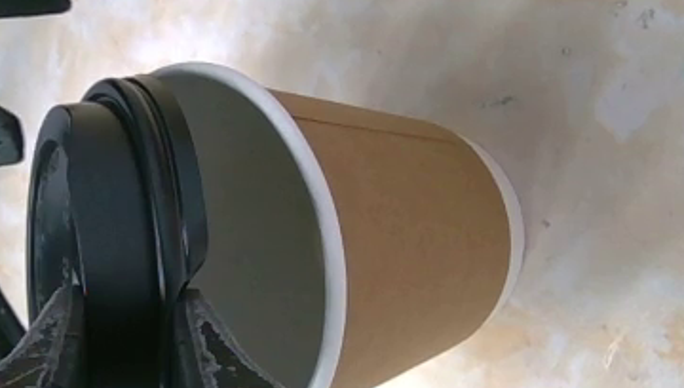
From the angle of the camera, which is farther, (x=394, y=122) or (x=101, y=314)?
(x=394, y=122)

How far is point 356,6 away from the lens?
10.28 inches

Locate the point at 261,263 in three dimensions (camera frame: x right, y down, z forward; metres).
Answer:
(-0.015, 0.013, 0.154)

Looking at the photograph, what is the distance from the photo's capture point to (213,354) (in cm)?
10.7

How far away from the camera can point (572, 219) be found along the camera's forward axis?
8.73 inches

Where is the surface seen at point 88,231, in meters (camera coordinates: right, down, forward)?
(-0.043, 0.006, 0.135)

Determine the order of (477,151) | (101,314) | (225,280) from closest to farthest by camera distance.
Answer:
(101,314) < (225,280) < (477,151)

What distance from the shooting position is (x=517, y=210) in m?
0.23

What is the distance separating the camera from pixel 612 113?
0.703 ft

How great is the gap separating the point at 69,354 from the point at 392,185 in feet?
0.29

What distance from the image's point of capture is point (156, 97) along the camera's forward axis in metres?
0.15

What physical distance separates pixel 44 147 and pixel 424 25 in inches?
4.83

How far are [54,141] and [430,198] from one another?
0.08 meters

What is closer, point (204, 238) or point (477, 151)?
point (204, 238)

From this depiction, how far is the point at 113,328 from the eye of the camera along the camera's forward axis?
13.2cm

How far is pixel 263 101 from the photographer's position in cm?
16.1

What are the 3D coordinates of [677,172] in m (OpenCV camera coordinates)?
(0.074, -0.005, 0.206)

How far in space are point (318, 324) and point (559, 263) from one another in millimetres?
92

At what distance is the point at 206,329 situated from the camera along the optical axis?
0.12m

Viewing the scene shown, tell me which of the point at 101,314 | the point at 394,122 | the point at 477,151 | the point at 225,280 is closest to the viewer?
the point at 101,314

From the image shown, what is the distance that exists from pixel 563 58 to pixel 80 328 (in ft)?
0.49

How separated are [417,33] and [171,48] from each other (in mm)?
114

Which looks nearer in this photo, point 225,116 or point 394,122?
point 225,116
